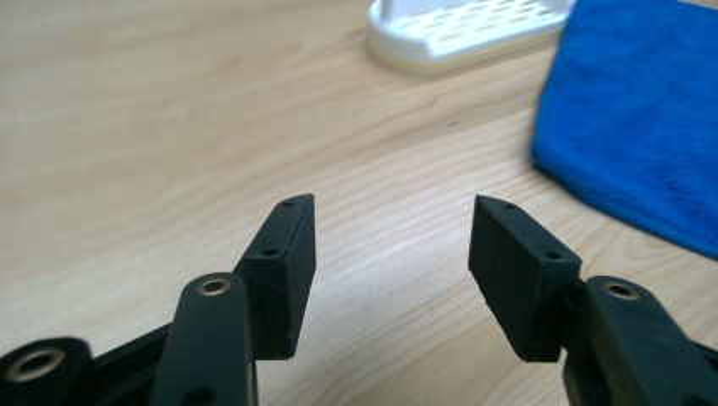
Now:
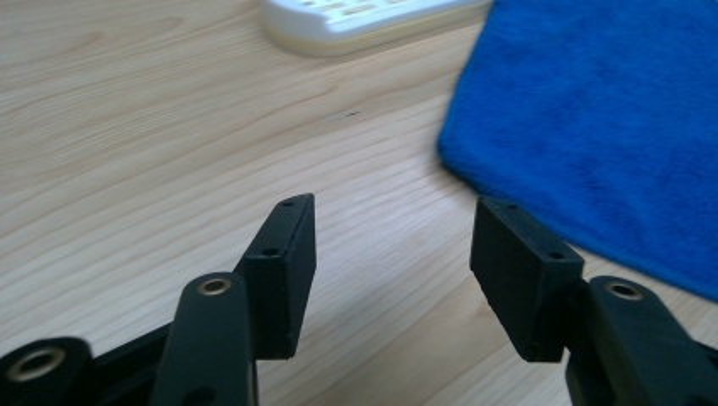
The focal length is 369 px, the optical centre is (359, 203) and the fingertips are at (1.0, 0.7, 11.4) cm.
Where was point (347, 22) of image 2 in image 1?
[443, 47]
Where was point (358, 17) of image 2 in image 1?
[452, 43]
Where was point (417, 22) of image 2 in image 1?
[501, 46]
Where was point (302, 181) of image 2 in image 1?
[419, 176]
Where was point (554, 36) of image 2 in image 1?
[623, 57]
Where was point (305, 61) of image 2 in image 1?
[407, 80]
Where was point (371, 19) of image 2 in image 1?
[464, 44]
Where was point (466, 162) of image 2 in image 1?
[559, 163]
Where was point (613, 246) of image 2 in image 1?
[695, 237]
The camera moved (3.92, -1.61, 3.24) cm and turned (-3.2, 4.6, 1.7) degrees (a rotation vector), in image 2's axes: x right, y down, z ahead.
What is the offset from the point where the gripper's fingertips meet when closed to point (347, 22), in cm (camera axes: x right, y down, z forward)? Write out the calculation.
Match in image 1: (443, 47)
Lens distortion: small
Without the rotation = (443, 47) rotated by (3.2, -4.6, -1.7) degrees = (409, 23)
Parallax in x = 409 - 347 = 62 px
Pixels from centre = 409 - 359 = 50 px
Depth = (focal length * move right - pixels from centre * move ahead) / parallax = (369 * 3.92 - 50 * 3.24) / 62 = (1446.48 - 162) / 62 = 1284.48 / 62 = 20.7 cm
Right of the camera = (x - centre x) * depth / focal length = (347 - 359) * 20.7 / 369 = -0.7 cm
Down from the camera = (y - centre y) * depth / focal length = (22 - 203) * 20.7 / 369 = -10.2 cm
From the fingertips = (right, down, depth) - fingertips = (-0.7, -10.2, 20.7) - (1.0, 0.7, 11.4) = (-1.7, -10.9, 9.3) cm
Would the fingertips close on that exact spot? no
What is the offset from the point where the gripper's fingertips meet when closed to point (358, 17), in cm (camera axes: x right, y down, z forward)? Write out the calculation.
Match in image 1: (452, 43)
Lens distortion: small
Without the rotation = (452, 43) rotated by (3.2, -4.6, -1.7) degrees = (418, 18)
Parallax in x = 418 - 358 = 60 px
Pixels from centre = 418 - 359 = 59 px
Depth = (focal length * move right - pixels from centre * move ahead) / parallax = (369 * 3.92 - 59 * 3.24) / 60 = (1446.48 - 191.16) / 60 = 1255.32 / 60 = 20.9 cm
Right of the camera = (x - centre x) * depth / focal length = (358 - 359) * 20.9 / 369 = -0.1 cm
Down from the camera = (y - centre y) * depth / focal length = (17 - 203) * 20.9 / 369 = -10.5 cm
From the fingertips = (right, down, depth) - fingertips = (-0.1, -10.5, 20.9) - (1.0, 0.7, 11.4) = (-1.1, -11.2, 9.5) cm
Would the fingertips close on that exact spot? no
